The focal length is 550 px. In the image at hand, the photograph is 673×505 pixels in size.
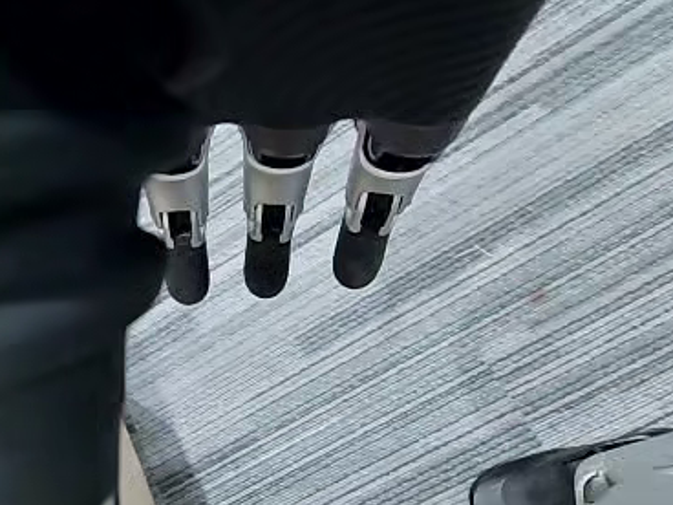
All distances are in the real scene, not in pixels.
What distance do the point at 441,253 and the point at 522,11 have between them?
0.563m

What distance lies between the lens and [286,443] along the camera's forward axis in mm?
588

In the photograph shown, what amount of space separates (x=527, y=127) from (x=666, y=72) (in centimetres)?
13.5

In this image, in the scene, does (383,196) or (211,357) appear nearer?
(383,196)

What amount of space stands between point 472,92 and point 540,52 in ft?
2.157

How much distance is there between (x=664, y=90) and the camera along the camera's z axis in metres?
0.654

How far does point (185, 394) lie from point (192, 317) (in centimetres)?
9.7

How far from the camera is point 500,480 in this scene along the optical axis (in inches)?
21.18

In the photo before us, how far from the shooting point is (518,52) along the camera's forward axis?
70.1 centimetres

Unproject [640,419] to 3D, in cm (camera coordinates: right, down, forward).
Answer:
(27.3, 15.6, 54.6)

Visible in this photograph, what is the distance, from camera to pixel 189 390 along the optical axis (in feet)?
2.075

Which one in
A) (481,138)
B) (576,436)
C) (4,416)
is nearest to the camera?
(4,416)

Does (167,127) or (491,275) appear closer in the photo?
(167,127)

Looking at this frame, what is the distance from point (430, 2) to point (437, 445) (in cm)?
54.9

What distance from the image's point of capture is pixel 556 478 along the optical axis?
0.509m

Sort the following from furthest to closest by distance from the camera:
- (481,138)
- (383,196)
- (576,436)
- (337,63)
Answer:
(481,138) > (576,436) > (383,196) > (337,63)

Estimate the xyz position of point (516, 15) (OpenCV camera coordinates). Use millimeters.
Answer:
(21, -29, 79)

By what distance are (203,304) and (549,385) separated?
0.385m

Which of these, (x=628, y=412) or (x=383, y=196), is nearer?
(x=383, y=196)

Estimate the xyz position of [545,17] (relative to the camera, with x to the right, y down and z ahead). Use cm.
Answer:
(22.3, -25.3, 71.1)

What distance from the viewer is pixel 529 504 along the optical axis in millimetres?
517

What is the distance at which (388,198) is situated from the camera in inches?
6.17

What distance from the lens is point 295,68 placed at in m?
0.073
